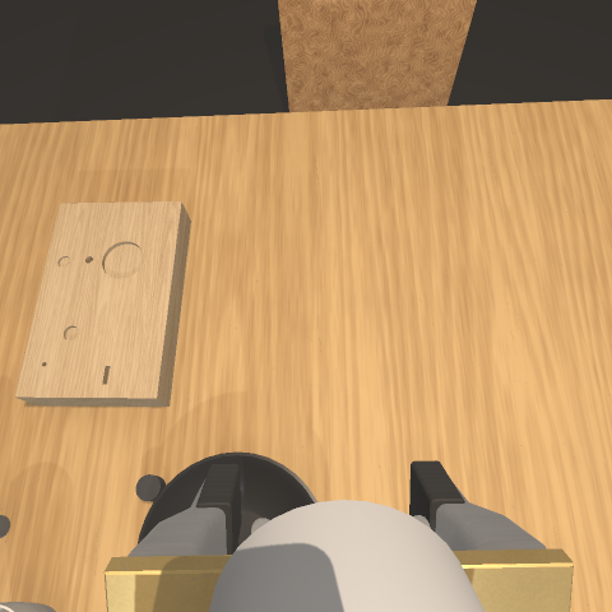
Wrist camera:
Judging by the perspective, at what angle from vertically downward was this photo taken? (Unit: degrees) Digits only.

22

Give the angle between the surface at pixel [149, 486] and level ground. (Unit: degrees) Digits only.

0

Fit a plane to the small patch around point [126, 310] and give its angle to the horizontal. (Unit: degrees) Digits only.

0

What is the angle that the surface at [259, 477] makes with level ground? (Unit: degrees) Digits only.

44

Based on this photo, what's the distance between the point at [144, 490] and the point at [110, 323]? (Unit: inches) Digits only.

6.5

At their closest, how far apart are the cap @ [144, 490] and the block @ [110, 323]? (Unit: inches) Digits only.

2.6

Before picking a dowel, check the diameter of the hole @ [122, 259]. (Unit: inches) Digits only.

1.7

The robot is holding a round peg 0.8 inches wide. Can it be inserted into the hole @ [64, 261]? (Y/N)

N

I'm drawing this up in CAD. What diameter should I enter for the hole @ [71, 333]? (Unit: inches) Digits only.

0.6

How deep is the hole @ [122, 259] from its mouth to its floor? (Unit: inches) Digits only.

0.2

